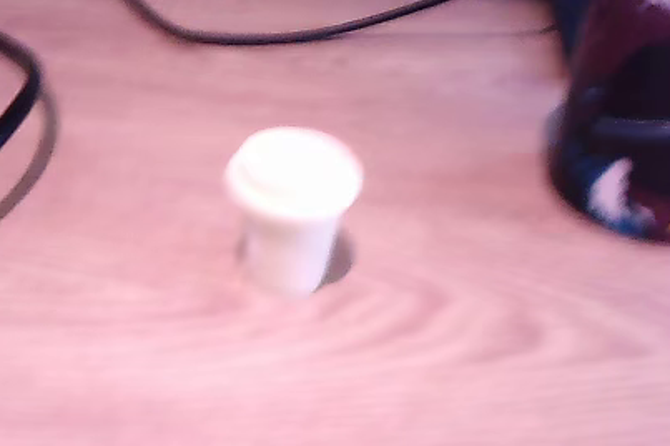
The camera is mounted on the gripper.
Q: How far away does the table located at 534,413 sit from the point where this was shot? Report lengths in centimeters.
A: 21 centimeters
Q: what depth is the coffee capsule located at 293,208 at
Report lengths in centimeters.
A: 20 centimeters
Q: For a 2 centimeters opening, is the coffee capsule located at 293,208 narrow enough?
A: nope
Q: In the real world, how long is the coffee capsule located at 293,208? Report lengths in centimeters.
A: 5 centimeters
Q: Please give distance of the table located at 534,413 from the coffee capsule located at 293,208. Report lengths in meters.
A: 0.09 meters
